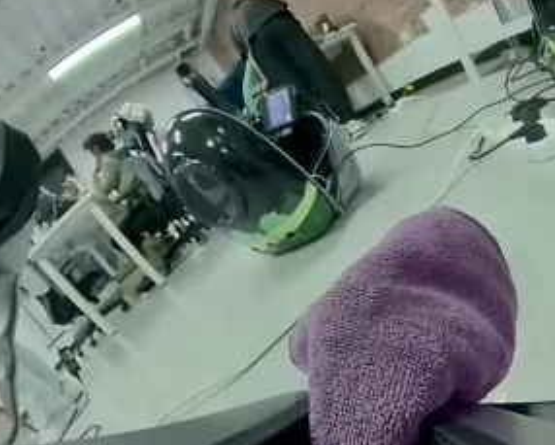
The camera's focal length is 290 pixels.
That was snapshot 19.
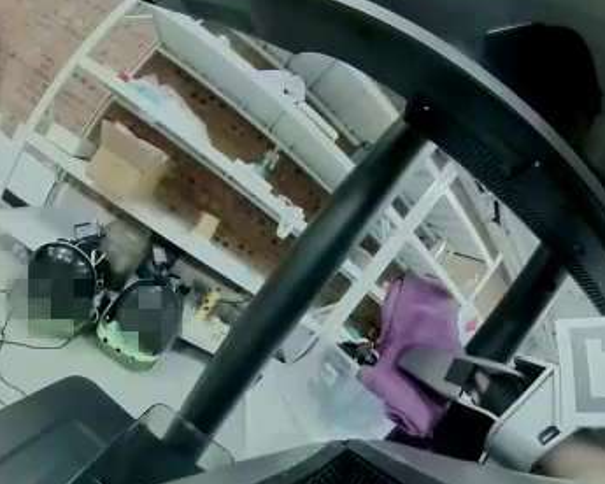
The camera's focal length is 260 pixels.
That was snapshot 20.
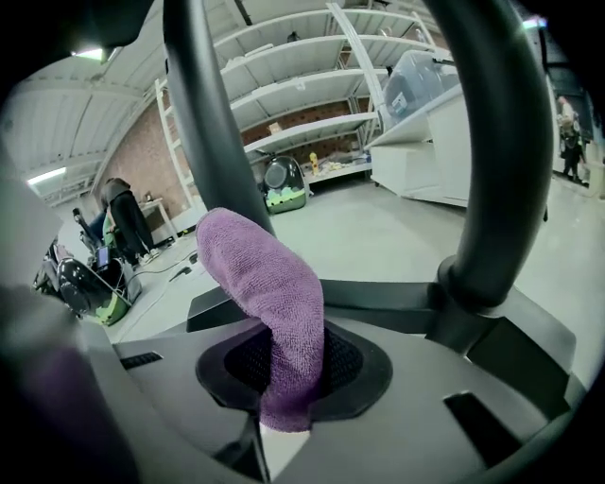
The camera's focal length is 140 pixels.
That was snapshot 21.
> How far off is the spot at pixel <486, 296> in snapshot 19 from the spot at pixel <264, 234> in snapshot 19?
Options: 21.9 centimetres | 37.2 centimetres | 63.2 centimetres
63.2 centimetres
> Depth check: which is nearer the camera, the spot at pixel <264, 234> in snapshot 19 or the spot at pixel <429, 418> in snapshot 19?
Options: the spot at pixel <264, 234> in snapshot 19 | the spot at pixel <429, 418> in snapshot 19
the spot at pixel <429, 418> in snapshot 19
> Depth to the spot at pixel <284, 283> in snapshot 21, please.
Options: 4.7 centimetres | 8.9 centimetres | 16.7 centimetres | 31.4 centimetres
8.9 centimetres
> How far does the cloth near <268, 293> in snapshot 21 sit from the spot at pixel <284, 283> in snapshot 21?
1.2 centimetres
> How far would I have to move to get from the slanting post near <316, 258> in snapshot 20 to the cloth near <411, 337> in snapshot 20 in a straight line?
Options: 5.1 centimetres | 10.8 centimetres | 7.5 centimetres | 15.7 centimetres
10.8 centimetres
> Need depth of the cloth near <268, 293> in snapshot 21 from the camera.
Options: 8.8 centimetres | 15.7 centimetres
8.8 centimetres
